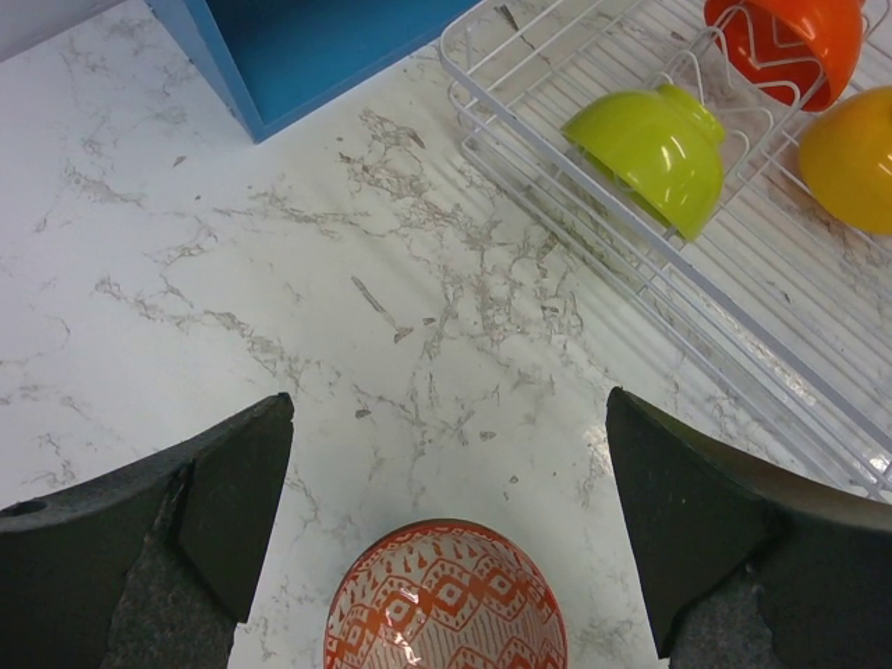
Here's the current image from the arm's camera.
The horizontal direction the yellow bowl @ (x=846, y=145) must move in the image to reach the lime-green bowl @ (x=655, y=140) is left.
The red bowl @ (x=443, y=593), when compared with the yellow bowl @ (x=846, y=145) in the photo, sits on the left.
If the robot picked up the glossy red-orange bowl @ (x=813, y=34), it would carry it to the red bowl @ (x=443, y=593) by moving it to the left in the frame.
